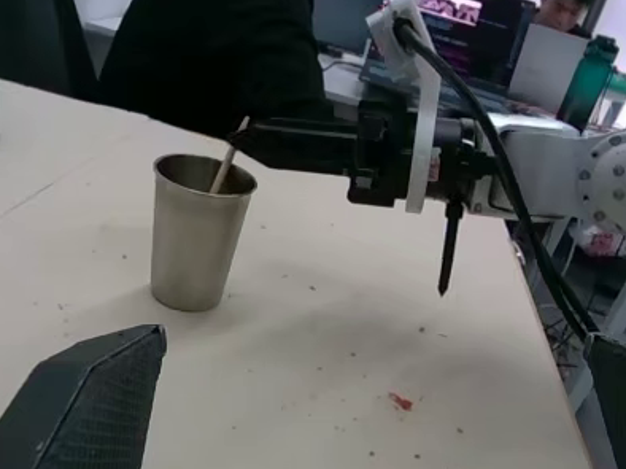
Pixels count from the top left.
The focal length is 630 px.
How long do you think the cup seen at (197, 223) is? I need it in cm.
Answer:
Maybe 10.0 cm.
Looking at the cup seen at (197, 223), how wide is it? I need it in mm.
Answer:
Approximately 52 mm.
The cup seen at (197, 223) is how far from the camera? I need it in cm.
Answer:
Looks like 36.0 cm.
